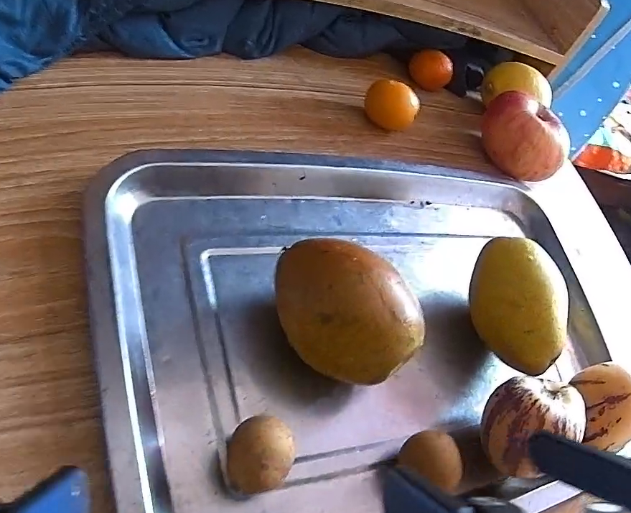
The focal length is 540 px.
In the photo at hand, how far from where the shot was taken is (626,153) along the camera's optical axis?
1367 millimetres

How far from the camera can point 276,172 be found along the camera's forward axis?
270 mm

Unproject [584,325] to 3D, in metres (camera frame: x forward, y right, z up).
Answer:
(0.316, 0.178, -0.038)

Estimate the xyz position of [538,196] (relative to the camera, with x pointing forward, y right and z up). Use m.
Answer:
(0.358, 0.161, 0.047)

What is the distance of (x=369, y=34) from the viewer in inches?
14.90

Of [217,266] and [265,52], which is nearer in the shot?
[217,266]

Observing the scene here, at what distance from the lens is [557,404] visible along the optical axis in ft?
0.701

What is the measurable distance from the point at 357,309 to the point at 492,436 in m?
0.088

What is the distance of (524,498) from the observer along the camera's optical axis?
0.215m

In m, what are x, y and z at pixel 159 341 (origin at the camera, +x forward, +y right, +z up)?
(0.207, -0.063, -0.034)

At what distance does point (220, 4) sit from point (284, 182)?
0.444 feet

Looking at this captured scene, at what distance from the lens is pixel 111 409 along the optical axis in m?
0.171

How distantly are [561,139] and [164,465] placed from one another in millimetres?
332

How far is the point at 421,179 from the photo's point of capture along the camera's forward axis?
0.314 m

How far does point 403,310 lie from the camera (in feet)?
0.687

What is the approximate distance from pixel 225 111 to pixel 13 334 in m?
0.178

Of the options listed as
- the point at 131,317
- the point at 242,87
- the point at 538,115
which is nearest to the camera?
the point at 131,317

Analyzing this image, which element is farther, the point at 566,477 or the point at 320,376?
the point at 320,376

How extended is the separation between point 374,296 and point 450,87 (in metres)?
0.280

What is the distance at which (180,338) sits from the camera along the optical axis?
0.694 feet

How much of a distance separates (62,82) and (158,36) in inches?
2.60

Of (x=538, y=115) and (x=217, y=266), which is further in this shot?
(x=538, y=115)

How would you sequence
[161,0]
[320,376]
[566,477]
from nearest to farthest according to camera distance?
1. [566,477]
2. [320,376]
3. [161,0]
